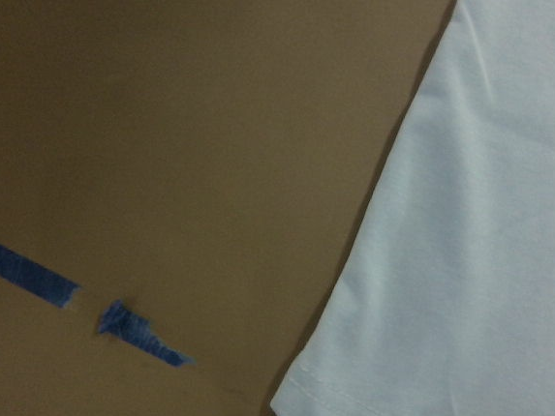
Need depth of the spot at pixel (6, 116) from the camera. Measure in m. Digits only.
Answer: 0.168
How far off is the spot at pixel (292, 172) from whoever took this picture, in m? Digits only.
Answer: 0.169
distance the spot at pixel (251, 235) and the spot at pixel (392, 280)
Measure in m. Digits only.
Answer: 0.055
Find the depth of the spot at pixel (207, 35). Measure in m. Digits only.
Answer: 0.172
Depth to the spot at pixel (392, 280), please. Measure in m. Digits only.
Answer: 0.167
